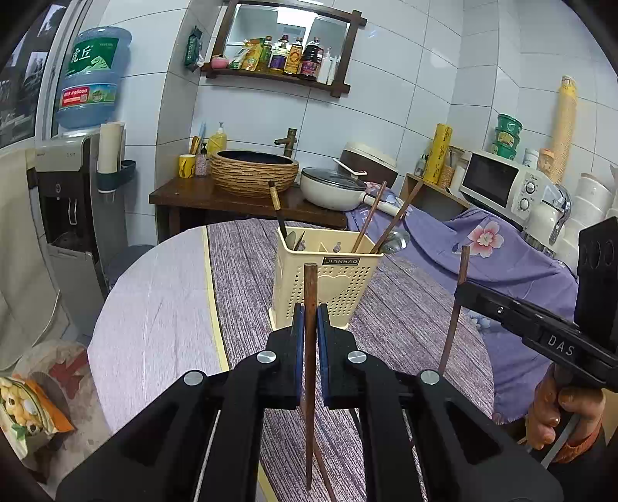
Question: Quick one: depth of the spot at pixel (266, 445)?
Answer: 0.195 metres

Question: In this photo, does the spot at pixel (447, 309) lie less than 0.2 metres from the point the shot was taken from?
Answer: No

